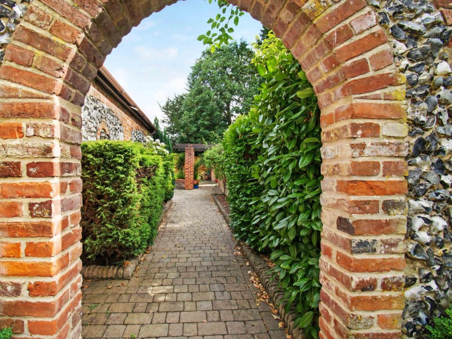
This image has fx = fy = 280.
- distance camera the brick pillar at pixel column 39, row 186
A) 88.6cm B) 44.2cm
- A
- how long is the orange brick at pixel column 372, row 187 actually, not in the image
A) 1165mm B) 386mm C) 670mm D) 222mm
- D
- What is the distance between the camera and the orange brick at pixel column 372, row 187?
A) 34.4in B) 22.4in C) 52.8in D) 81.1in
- A
